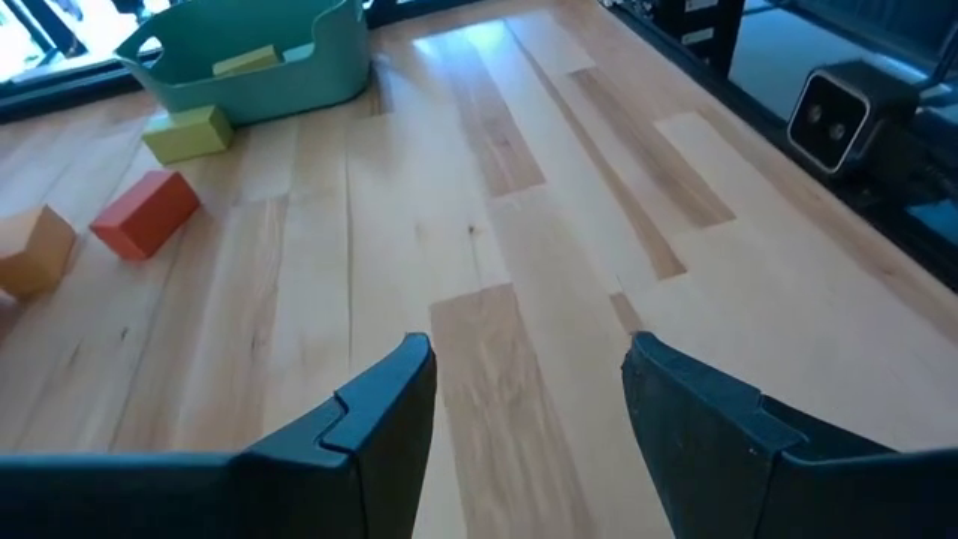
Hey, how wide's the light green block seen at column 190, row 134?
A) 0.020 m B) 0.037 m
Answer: B)
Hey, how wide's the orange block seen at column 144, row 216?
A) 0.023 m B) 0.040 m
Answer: B)
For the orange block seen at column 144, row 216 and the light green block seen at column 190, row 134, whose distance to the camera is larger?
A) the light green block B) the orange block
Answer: A)
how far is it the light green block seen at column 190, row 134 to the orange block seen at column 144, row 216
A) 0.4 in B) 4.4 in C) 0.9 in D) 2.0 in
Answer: B)
